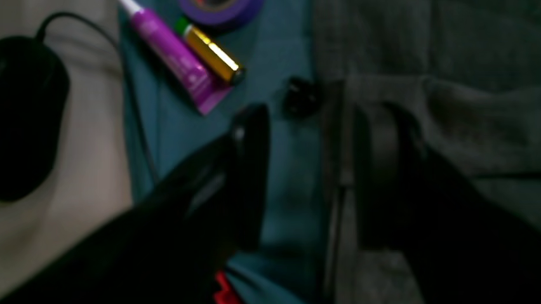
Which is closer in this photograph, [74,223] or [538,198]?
[538,198]

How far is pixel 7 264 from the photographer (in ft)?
0.869

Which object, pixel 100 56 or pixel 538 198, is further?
pixel 100 56

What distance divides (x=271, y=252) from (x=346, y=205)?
53 millimetres

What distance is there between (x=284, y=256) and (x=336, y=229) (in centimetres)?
3.8

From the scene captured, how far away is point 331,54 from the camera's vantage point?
0.195m

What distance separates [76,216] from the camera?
24.8 cm

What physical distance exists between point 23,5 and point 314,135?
0.757 feet

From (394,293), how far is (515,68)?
13.0 centimetres

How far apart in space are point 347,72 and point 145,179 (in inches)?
5.49

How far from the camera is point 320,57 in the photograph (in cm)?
19.7

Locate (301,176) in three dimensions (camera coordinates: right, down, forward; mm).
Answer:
(19, 14, 199)

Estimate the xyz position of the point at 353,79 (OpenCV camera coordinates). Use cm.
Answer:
(4.7, -4.1, 18.8)

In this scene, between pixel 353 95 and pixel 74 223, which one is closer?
pixel 353 95

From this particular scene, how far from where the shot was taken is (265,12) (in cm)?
21.0

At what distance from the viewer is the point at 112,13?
0.247 m

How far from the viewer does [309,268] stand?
0.625ft

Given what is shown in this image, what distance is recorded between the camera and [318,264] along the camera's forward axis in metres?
0.189

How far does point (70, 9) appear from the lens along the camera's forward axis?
258 mm

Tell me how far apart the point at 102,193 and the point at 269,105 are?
0.125m

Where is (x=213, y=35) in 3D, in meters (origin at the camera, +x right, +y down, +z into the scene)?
(-0.033, -0.070, 0.217)
